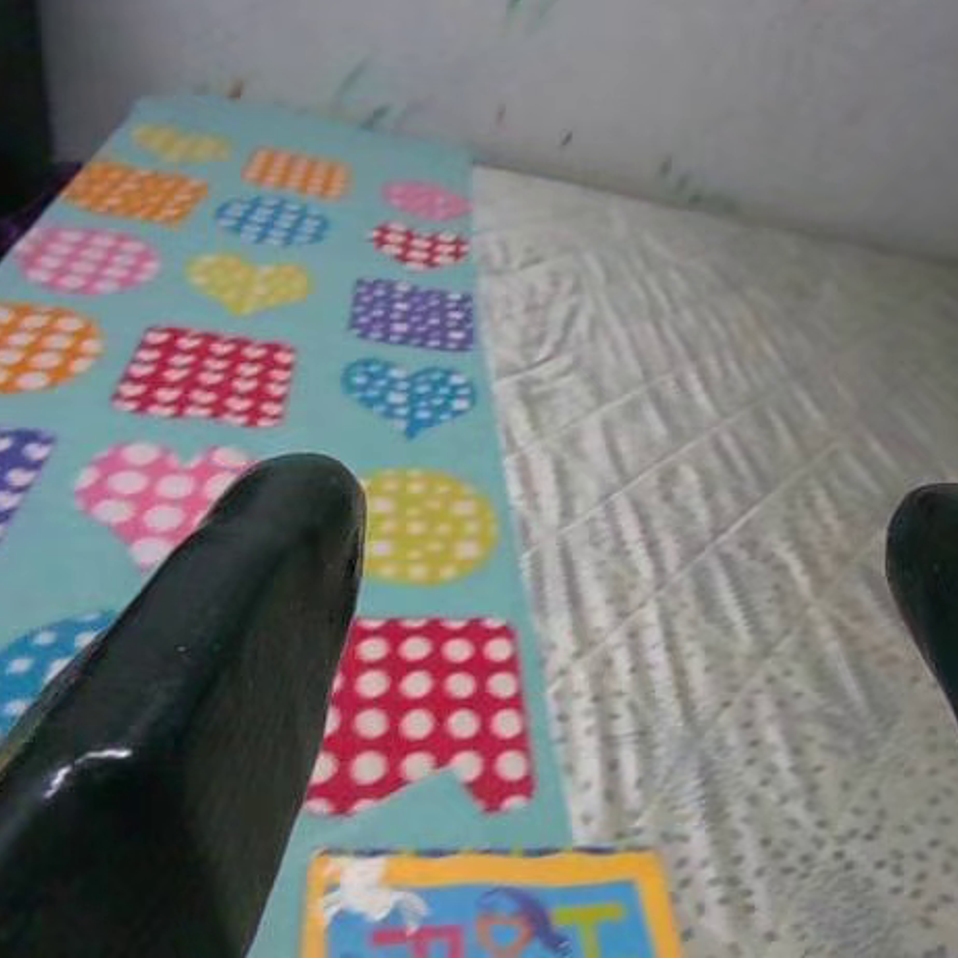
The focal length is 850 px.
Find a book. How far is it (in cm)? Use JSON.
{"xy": [560, 905], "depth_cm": 42.5}
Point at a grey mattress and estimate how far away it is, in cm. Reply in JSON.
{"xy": [726, 392], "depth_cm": 94.1}
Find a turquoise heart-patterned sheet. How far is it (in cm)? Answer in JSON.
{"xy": [243, 289], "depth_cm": 84.9}
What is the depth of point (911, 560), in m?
0.10
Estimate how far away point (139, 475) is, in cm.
60.8
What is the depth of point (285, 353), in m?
0.78
